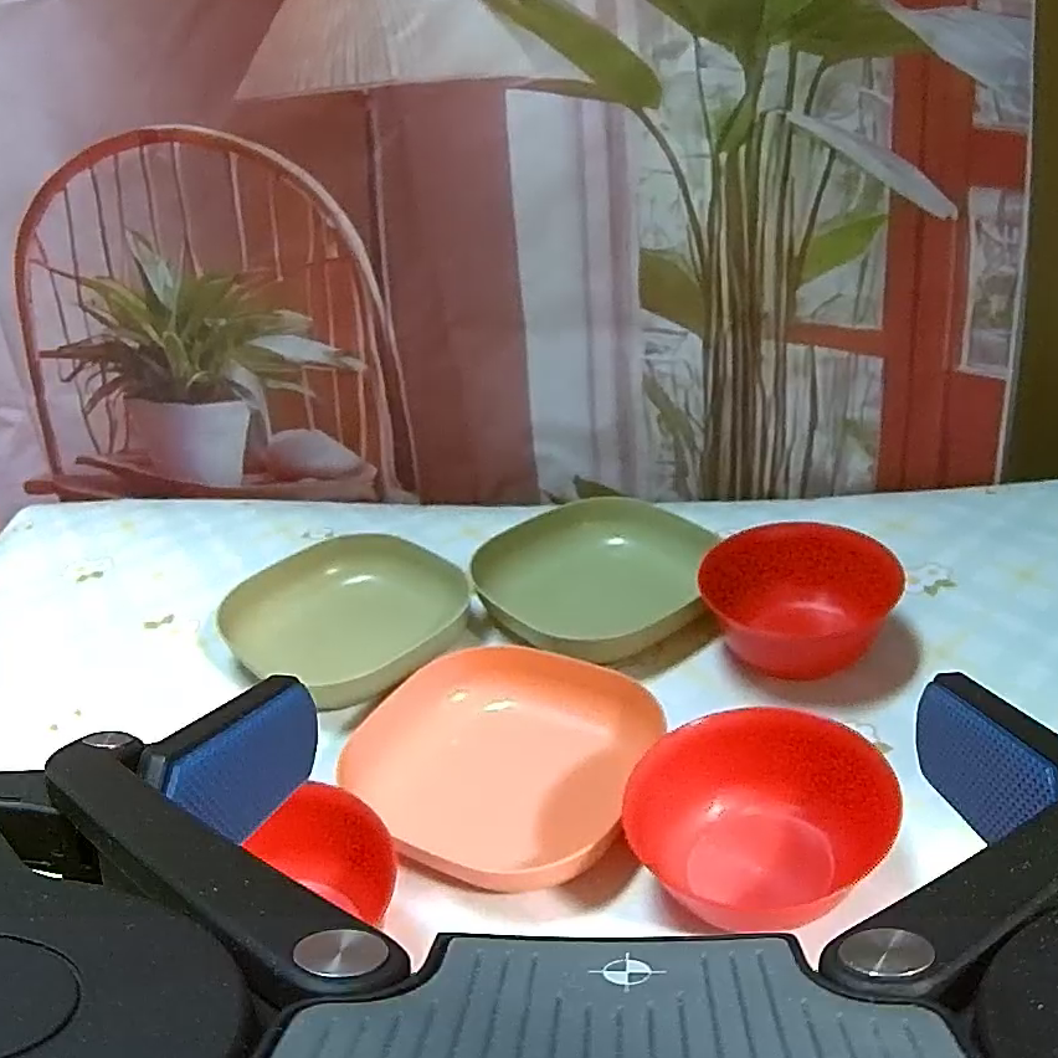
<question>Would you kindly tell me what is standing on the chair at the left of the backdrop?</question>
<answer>It is a leafy green plant in a white pot.</answer>
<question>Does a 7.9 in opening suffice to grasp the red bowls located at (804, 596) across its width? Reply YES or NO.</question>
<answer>YES.</answer>
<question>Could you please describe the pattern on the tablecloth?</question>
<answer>The pale tablecloth has a light check with small flowers and leaves scattered on it.</answer>
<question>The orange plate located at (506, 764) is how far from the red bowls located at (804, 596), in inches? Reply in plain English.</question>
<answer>~8.3 in</answer>
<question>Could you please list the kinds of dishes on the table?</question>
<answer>Bowls and squarish plates.</answer>
